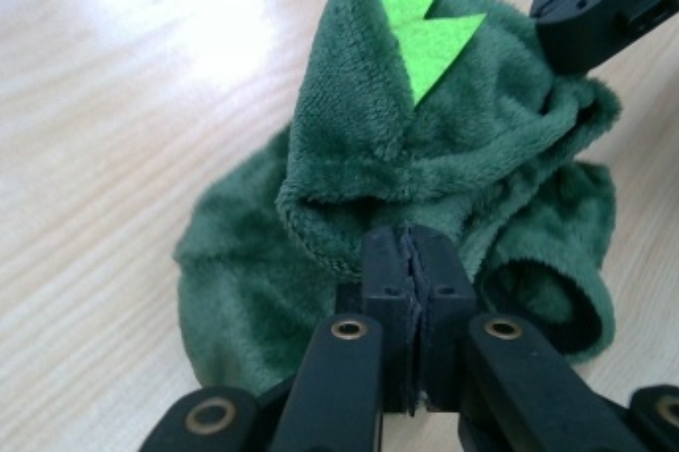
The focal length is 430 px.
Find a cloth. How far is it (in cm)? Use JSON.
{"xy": [456, 162], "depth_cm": 12.0}
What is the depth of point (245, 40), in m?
0.251
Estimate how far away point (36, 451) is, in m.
0.146
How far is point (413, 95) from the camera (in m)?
0.118
